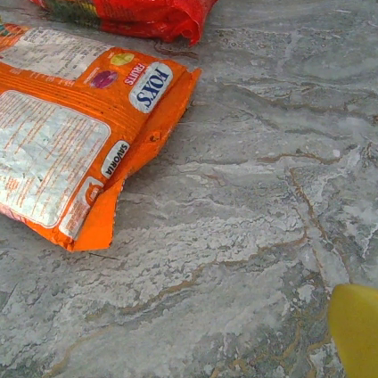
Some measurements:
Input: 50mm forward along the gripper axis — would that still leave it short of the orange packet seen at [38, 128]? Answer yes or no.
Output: Yes
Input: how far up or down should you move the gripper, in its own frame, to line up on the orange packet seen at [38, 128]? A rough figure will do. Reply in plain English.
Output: The orange packet seen at [38, 128] is 20mm up.
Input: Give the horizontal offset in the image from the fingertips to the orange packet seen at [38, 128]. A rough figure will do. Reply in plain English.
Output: Just about 56mm to the left.
